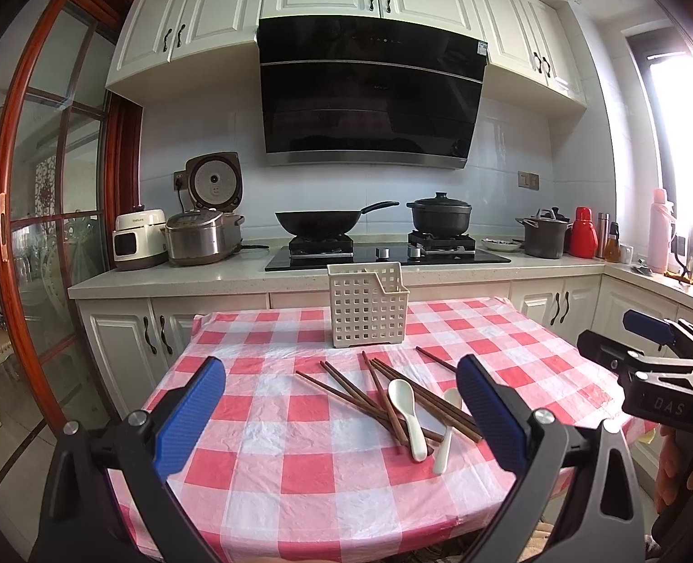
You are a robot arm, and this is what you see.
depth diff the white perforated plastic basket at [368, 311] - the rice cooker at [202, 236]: -334 mm
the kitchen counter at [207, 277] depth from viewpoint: 714 mm
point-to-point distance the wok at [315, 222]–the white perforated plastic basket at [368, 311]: 462 mm
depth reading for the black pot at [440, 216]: 924 mm
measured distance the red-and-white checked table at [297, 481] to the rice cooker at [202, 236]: 830 mm
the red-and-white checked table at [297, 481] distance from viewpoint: 237 mm
